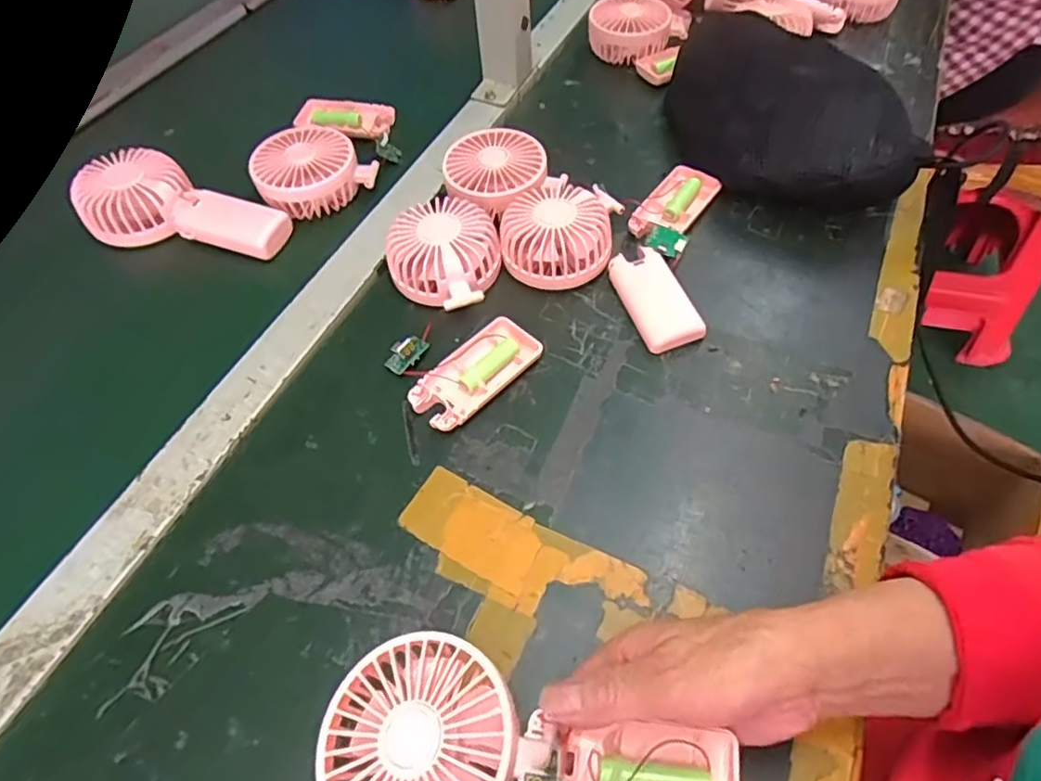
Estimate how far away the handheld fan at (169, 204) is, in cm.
52.0
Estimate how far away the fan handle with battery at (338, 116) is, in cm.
62.3
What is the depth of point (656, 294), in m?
0.467
